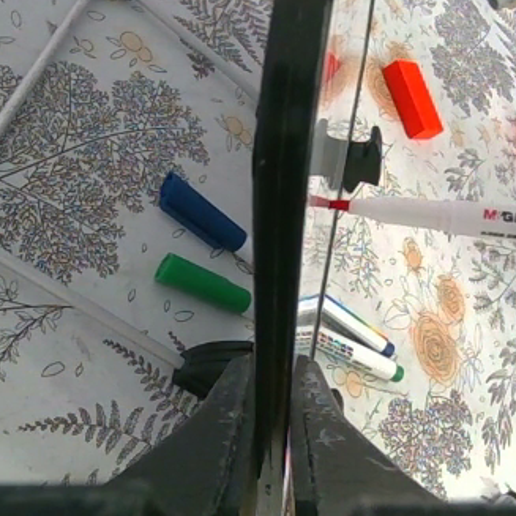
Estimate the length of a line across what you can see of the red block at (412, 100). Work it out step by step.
Real size ≈ 5.3 cm
Opposite edges: (396, 60), (427, 138)
Size in the image = √((427 - 396)² + (138 - 60)²) = 84 px
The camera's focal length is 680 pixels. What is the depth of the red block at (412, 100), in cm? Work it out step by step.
Depth = focal length × real size / size in the image = 680 × 5.3 / 84 = 42.9 cm
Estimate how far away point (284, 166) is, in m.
0.073
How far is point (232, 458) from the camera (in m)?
0.089
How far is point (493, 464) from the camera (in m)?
0.381
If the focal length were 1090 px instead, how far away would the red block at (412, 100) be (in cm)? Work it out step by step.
Depth = focal length × real size / size in the image = 1090 × 5.3 / 84 = 68.8 cm
